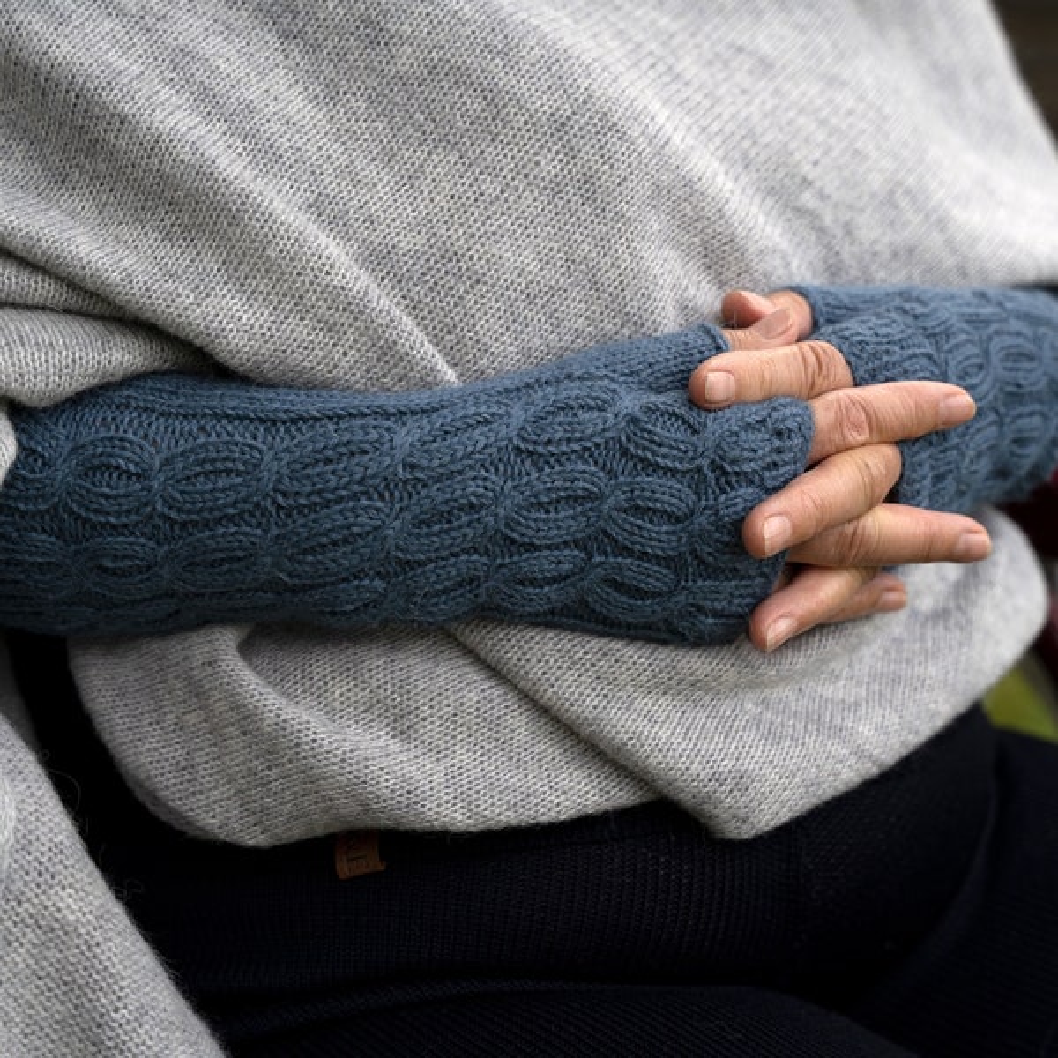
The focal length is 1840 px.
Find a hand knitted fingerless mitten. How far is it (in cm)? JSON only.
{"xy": [967, 360], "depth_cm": 58.2}
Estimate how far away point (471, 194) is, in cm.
53.8
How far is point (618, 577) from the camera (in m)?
0.53
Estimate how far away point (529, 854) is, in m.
0.55
